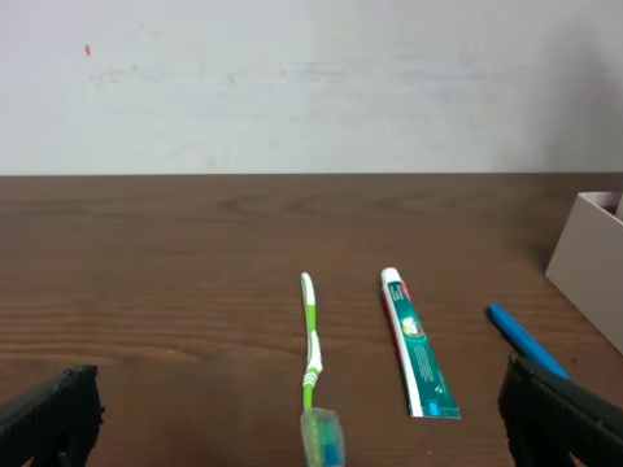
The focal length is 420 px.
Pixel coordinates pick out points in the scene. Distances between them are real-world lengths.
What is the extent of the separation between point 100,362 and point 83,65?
0.39 m

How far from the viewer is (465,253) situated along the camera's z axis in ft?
1.51

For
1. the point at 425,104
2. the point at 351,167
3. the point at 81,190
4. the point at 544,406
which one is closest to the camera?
the point at 544,406

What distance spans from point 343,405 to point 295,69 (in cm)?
41.9

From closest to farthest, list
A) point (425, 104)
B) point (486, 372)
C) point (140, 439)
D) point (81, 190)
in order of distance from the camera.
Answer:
point (140, 439) < point (486, 372) < point (81, 190) < point (425, 104)

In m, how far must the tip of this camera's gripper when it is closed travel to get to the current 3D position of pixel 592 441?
0.06

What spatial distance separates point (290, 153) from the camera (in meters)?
0.60

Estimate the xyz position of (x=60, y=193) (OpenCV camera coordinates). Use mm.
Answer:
(-330, -52, 535)

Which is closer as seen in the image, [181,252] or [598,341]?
[598,341]

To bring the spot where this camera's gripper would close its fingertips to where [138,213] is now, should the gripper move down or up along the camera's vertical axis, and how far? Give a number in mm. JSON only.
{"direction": "up", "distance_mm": 58}

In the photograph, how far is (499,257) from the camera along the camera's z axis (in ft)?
1.50

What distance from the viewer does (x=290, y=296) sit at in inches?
15.04

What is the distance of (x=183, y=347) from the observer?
1.061 feet

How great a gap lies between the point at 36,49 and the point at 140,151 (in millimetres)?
168

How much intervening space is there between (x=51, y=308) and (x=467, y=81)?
56.1 centimetres

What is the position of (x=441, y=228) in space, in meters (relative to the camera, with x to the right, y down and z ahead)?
(0.152, -0.005, 0.502)

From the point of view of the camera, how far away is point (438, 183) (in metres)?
0.61

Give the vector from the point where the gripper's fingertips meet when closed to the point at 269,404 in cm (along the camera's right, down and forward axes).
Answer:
(-2.4, 8.2, 18.9)

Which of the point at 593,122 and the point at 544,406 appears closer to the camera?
the point at 544,406

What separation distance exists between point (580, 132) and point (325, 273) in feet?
1.59

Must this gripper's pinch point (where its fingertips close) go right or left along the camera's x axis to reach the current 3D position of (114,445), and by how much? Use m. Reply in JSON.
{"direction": "left", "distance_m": 0.115}

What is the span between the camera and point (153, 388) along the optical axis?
0.946 feet

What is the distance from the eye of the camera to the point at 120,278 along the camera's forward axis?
1.282ft

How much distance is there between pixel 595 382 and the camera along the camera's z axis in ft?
1.04

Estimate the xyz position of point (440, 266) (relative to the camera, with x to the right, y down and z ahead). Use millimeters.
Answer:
(131, 34, 436)

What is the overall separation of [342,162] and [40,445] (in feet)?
1.88

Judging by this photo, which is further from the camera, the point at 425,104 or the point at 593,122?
the point at 593,122
